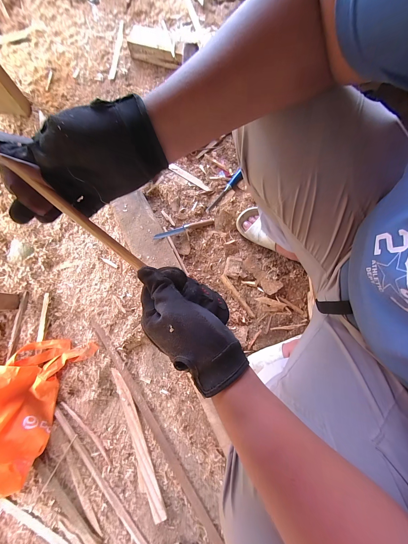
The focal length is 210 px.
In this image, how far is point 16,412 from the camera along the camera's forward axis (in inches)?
24.99

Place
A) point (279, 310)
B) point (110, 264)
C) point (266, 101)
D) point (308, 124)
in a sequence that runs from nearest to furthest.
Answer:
1. point (266, 101)
2. point (308, 124)
3. point (279, 310)
4. point (110, 264)

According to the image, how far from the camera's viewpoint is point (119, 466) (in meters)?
0.625

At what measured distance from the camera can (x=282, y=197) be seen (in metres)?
0.348

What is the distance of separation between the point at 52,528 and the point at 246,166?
105.5 cm

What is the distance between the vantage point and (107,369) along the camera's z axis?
2.238ft

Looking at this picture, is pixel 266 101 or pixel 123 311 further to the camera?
pixel 123 311

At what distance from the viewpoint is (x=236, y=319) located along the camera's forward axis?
2.232ft

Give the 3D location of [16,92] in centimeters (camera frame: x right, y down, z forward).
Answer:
(-66.6, -63.6, 74.9)

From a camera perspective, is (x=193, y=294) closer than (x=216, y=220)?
Yes

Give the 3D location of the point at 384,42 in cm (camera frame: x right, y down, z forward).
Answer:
(16.1, -20.5, 18.8)

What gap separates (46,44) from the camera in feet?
2.987

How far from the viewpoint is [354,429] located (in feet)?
0.861

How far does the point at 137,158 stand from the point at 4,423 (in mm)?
825

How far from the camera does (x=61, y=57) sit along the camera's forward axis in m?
0.901

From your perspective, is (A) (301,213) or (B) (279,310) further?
(B) (279,310)

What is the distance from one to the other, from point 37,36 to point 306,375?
62.83 inches

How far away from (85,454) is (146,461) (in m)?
0.191

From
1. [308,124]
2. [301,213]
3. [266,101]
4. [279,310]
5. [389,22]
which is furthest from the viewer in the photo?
[279,310]

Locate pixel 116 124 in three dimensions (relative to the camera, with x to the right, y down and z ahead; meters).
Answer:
(-0.084, -0.143, 0.204)

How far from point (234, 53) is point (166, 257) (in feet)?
1.677

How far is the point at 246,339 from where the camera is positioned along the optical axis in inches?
25.81

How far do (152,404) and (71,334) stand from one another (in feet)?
1.171
